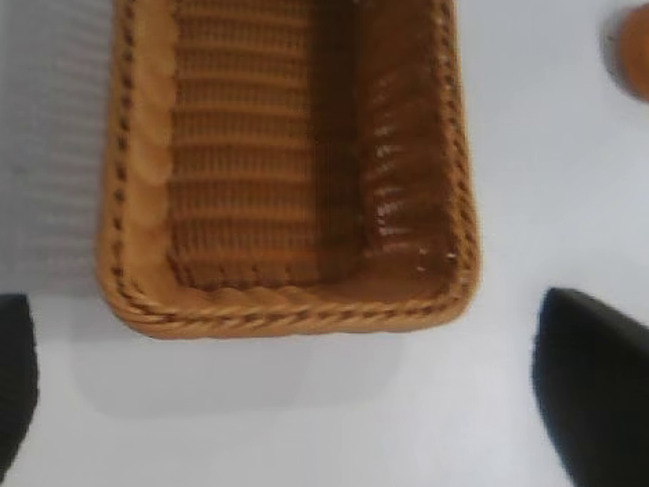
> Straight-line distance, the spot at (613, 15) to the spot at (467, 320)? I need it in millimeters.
282 mm
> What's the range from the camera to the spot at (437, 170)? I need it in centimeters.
38.7 cm
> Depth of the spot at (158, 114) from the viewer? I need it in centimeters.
39.6 cm
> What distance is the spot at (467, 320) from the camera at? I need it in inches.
18.5 in
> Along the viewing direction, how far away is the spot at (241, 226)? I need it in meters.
0.417 m
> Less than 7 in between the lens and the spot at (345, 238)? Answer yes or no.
no
